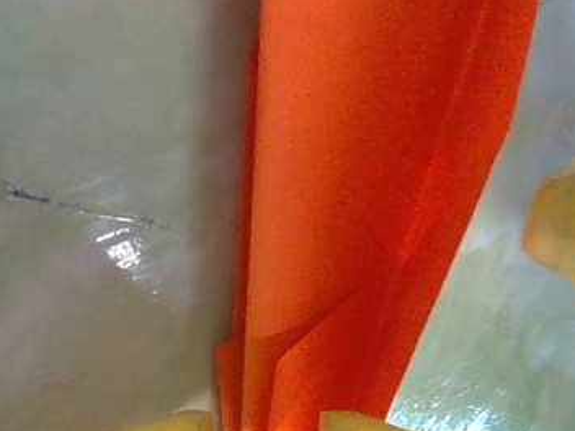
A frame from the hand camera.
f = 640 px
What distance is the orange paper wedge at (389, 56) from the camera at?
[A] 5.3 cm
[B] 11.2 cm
B
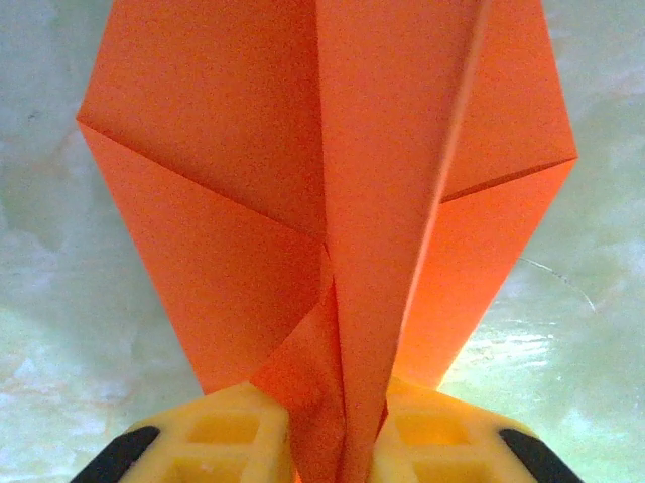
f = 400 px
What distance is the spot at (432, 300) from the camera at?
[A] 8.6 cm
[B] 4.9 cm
A
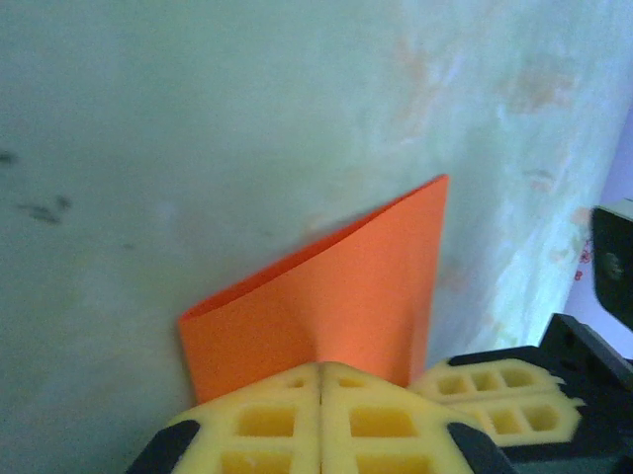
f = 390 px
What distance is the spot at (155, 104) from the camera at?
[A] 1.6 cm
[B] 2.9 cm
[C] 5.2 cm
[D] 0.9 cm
C
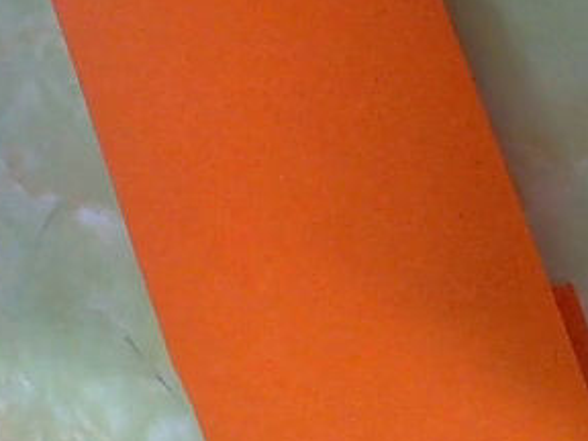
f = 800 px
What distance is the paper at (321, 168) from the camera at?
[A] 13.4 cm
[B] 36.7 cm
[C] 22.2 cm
A
